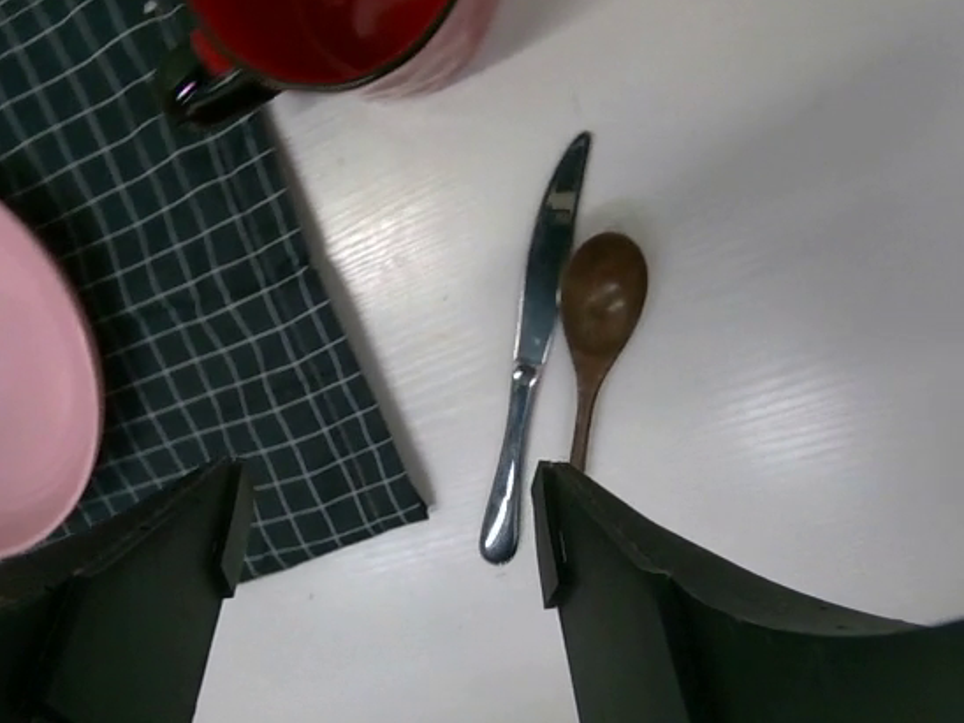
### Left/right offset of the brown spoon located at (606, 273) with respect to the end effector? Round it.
Right: 7 cm.

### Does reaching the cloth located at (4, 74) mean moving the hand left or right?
Left.

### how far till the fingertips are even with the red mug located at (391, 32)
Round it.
18 cm.

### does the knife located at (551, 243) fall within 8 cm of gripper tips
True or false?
False.

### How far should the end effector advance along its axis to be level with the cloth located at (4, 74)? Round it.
20 cm.

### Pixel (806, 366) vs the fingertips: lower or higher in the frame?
Higher.

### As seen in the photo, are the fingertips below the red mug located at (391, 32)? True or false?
True.

